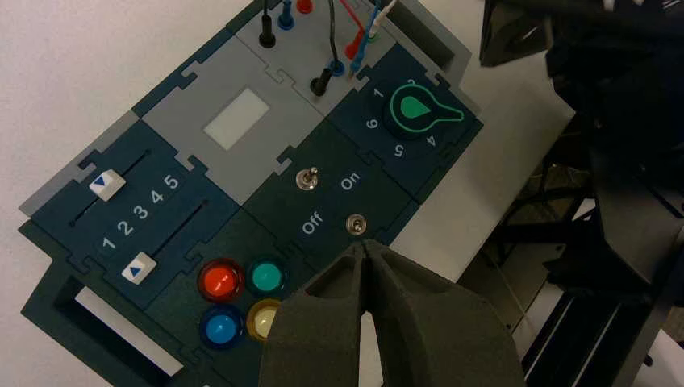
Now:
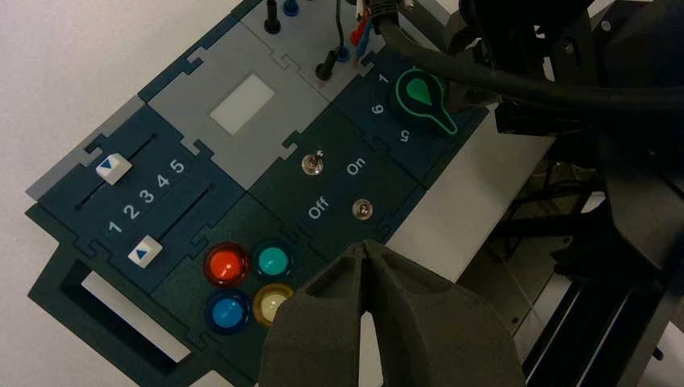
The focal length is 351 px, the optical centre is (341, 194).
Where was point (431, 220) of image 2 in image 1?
[425, 230]
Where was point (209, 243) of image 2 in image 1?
[203, 259]
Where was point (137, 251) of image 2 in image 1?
[131, 268]
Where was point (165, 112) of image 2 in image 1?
[159, 127]
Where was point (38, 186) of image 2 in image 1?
[31, 203]
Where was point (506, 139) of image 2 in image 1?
[500, 150]
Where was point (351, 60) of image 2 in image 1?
[346, 75]
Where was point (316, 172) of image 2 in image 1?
[310, 187]
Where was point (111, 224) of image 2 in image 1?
[105, 240]
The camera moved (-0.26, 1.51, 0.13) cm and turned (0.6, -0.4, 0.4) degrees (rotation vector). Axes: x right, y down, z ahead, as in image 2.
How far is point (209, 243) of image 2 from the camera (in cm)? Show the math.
Same point in image 1: (203, 259)
Lens distortion: small
With the camera's turn undone = (203, 259) rotated by (-0.6, 0.4, -0.4) degrees = (206, 264)
Disparity in y = 264 - 243 = 21 px
Pixels from centre = 264 - 194 = 70 px
Depth = (focal length · move down - pixels from centre · move ahead) / disparity = (351 · 1.51 - 70 · 0.13) / 21 = (530.01 - 9.1) / 21 = 520.91 / 21 = 24.8 cm
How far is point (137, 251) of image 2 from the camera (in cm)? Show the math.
Same point in image 1: (131, 268)
Lens distortion: small
With the camera's turn undone = (131, 268) rotated by (-0.6, 0.4, -0.4) degrees = (134, 273)
Disparity in y = 273 - 251 = 22 px
Pixels from centre = 273 - 194 = 79 px
Depth = (focal length · move down - pixels from centre · move ahead) / disparity = (351 · 1.51 - 79 · 0.13) / 22 = (530.01 - 10.27) / 22 = 519.74 / 22 = 23.6 cm
